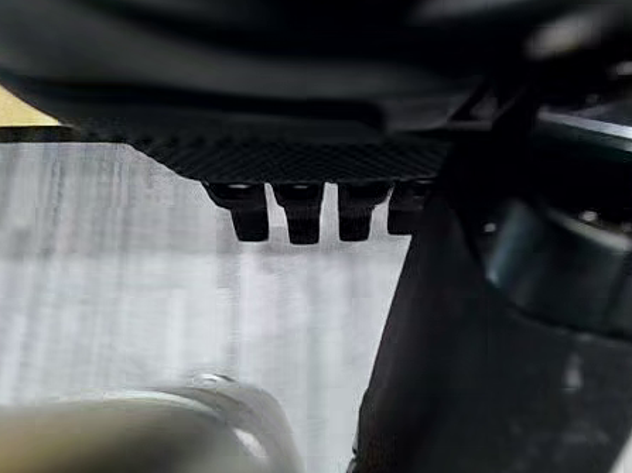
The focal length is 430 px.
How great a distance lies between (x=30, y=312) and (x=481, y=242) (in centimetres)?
75.4

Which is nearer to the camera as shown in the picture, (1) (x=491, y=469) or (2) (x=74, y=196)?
(1) (x=491, y=469)

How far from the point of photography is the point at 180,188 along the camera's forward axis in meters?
0.766

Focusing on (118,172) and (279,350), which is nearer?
(279,350)

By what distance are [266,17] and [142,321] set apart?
0.665 m

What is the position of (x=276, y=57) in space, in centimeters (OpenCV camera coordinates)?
(-0.4, -2.0, 5.2)

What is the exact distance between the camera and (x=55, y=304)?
65.3 cm

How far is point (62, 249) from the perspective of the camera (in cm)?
69.9

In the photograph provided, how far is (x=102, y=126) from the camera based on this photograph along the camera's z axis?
0.066m

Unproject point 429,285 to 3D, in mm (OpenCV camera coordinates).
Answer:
(14, 6, 50)

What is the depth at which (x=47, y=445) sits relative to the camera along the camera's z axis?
84mm

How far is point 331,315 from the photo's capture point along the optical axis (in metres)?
0.657

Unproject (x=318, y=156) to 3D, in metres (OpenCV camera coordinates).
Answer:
(0.001, -0.012, 0.070)

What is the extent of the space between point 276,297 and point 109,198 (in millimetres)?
335

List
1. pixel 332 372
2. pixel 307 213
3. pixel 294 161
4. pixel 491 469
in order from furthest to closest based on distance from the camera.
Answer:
pixel 332 372 > pixel 307 213 > pixel 294 161 > pixel 491 469

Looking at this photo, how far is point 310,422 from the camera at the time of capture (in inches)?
22.59

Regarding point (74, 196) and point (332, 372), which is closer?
point (332, 372)

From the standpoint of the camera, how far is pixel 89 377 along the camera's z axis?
0.601 m

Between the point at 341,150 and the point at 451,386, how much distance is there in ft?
0.123

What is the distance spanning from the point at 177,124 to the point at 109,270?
0.694 metres

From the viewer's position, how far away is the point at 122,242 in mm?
708

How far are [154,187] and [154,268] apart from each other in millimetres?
157

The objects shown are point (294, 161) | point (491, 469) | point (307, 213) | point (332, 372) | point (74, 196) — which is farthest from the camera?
point (74, 196)
